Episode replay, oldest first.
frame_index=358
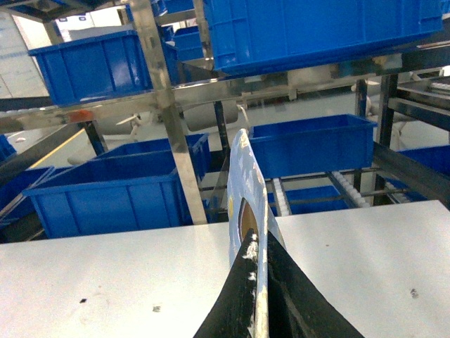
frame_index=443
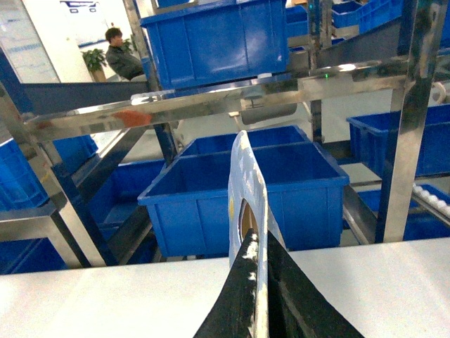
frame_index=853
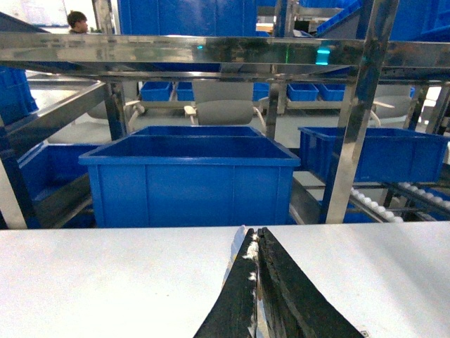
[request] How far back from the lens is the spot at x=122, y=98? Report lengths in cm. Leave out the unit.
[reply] 111.0
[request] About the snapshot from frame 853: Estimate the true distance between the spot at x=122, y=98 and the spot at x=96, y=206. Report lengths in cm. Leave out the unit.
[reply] 63.2
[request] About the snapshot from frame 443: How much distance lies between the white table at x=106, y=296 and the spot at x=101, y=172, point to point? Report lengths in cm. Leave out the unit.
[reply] 35.8
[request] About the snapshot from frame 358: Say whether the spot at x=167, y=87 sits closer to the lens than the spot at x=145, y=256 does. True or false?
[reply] true
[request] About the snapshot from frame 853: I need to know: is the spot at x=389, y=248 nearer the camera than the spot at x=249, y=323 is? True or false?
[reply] false
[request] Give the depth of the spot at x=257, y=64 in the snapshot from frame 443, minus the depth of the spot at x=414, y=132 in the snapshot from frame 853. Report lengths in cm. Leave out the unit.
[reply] -44.0
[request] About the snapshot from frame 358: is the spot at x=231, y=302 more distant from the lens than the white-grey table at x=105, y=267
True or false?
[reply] false
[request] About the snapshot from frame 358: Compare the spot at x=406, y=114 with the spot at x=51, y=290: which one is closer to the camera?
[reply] spot at x=51, y=290
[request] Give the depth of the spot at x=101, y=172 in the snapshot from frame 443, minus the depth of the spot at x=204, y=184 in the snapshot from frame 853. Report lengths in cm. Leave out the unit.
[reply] 18.3
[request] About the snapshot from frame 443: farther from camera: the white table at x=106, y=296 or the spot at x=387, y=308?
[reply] white table at x=106, y=296
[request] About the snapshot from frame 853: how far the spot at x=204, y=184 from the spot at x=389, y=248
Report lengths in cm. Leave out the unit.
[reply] 38.4
